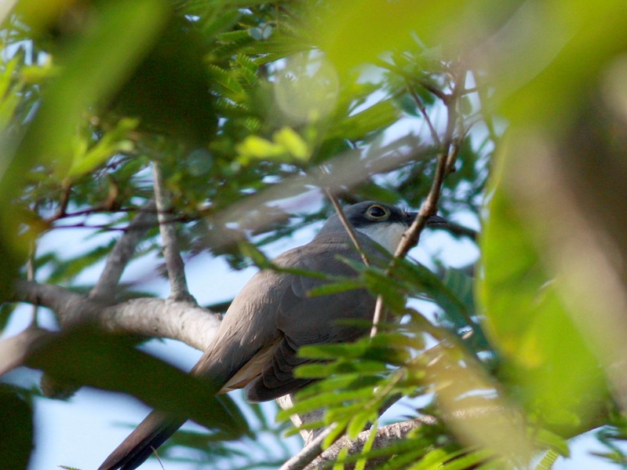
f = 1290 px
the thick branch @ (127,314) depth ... 776 millimetres
